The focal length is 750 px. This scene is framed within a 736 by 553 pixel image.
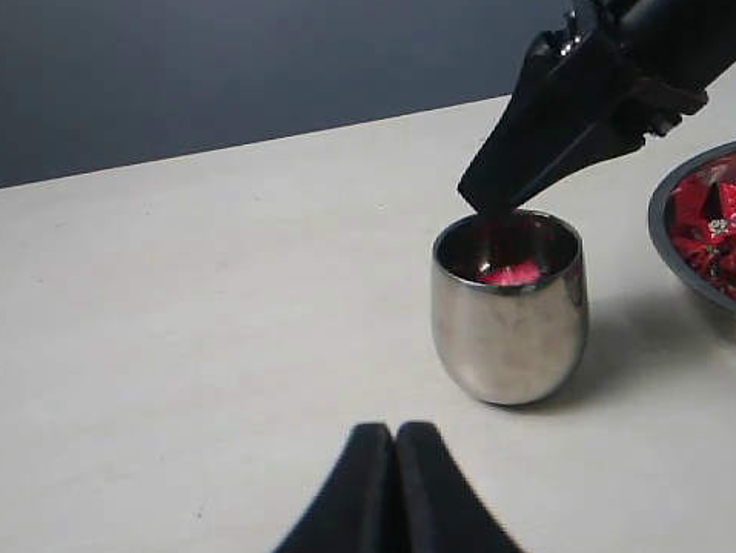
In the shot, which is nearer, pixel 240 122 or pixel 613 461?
pixel 613 461

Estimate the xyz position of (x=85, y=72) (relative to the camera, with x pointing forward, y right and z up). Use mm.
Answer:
(949, -348, 251)

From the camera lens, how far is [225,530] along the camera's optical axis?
0.34 meters

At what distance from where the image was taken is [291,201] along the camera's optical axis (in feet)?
1.98

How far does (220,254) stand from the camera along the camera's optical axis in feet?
1.80

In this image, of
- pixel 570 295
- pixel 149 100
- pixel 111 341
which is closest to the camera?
pixel 570 295

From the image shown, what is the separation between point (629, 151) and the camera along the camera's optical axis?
0.33 metres

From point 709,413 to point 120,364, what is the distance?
323mm

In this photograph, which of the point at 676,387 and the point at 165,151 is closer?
the point at 676,387

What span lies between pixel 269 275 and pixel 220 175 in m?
0.18

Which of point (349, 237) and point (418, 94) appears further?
point (418, 94)

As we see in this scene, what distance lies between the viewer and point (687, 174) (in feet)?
1.47

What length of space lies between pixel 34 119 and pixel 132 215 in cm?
44.7

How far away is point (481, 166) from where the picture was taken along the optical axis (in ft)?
1.15

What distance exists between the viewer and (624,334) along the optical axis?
0.42 m

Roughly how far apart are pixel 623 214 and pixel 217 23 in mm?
609

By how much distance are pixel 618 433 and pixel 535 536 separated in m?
0.07

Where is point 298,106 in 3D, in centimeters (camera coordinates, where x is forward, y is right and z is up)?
(101.5, -9.2, 22.7)

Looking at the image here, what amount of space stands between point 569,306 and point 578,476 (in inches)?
3.03

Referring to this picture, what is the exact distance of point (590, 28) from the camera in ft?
0.98

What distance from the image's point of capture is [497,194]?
35.0 cm

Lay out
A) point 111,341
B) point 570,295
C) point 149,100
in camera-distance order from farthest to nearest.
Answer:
point 149,100, point 111,341, point 570,295

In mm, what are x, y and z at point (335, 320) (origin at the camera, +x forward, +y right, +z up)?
(463, -20, -27)
